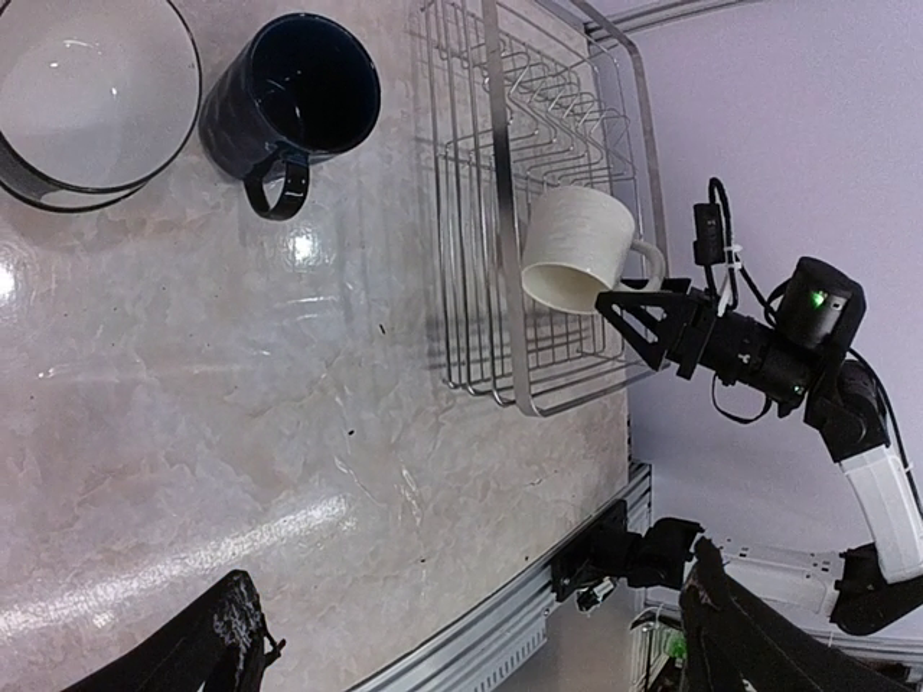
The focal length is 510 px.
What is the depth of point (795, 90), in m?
0.551
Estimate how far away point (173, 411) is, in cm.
27.1
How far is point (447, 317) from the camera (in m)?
0.446
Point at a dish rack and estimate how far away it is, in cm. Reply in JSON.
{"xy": [524, 126], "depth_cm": 53.9}
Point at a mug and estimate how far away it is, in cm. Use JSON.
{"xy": [581, 238], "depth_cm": 41.4}
